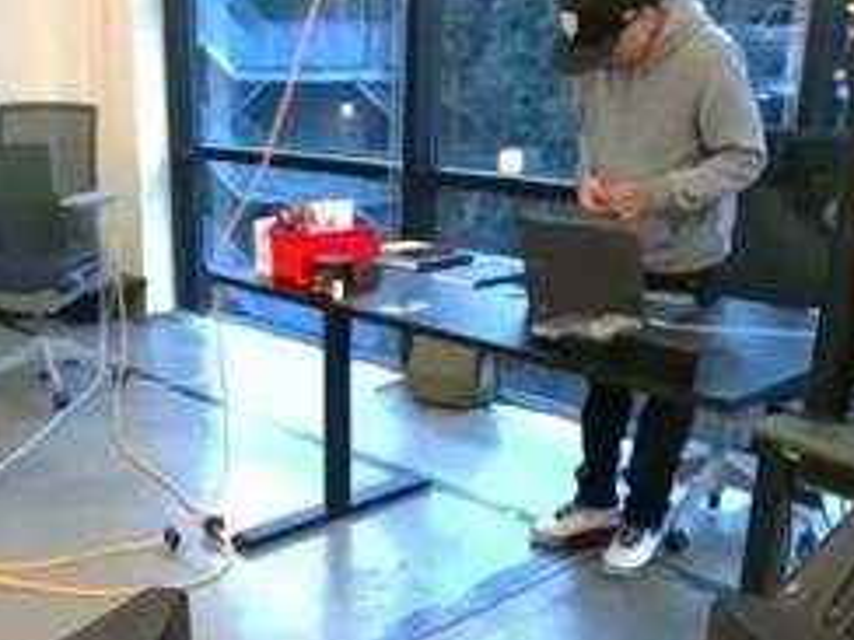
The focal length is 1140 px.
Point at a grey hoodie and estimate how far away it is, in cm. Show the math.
Position in the image: (666, 113)
Endpoints: (613, 183), (750, 92)
Size in the image = sqrt((750 - 613)^2 + (183 - 92)^2) = 164 px
Physical size ≈ 35.8 cm
Distance = focal length * physical size / size in the image = 1140 * 35.8 / 164 = 248.9 cm
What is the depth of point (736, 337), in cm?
236.3
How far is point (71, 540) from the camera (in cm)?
328.1
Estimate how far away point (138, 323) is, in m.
5.549
